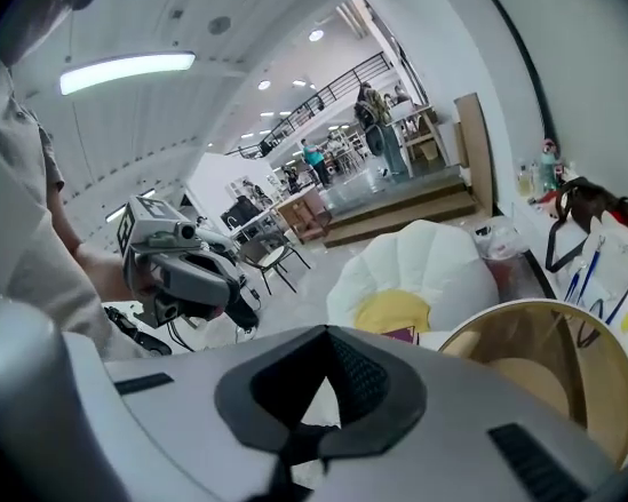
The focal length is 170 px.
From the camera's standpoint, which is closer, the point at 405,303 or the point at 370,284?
the point at 405,303

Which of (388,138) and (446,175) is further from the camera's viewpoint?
(388,138)

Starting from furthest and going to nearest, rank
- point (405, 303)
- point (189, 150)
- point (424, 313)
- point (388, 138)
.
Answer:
point (189, 150) > point (388, 138) > point (405, 303) > point (424, 313)

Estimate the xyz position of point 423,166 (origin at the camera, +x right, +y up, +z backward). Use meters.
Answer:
(1.693, 1.314, -2.182)

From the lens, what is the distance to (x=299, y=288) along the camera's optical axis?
1.915 metres

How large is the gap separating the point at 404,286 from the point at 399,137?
2113mm

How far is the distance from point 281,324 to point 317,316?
0.402m

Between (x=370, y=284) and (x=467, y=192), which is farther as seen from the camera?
(x=467, y=192)

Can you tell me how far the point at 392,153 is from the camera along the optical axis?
228.4cm

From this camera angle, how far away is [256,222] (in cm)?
321.1

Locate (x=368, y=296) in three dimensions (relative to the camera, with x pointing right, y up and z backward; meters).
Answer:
(0.326, -0.278, -0.985)

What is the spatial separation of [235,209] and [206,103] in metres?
2.628

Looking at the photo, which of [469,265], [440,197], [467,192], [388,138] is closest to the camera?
[469,265]

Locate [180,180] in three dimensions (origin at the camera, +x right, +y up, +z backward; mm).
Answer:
(-3586, 1814, -3782)

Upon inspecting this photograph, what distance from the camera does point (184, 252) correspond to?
0.639 ft

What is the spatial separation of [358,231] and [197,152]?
3827 mm

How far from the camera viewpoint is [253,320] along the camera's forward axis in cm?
178.7

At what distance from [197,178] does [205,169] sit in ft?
1.113

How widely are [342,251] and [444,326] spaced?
1.565 meters

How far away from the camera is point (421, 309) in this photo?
719 mm

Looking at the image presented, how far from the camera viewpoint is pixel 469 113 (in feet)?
2.668

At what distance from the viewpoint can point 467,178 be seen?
143.3cm

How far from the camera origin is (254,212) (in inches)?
168.58
